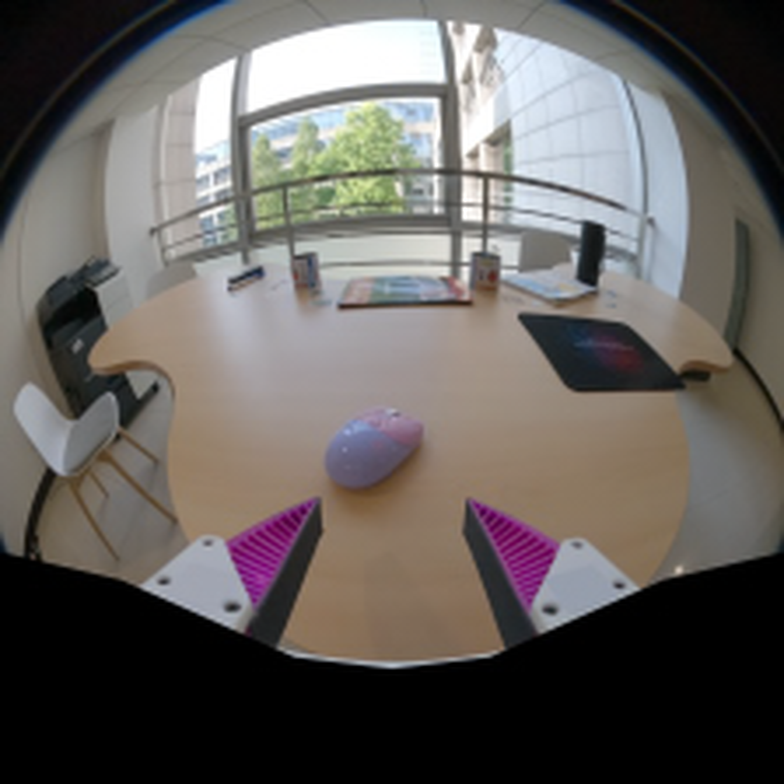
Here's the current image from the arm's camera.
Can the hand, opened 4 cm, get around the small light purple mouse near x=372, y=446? Nope
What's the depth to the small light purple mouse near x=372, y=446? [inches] 10.0
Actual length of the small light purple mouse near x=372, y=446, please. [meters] 0.081
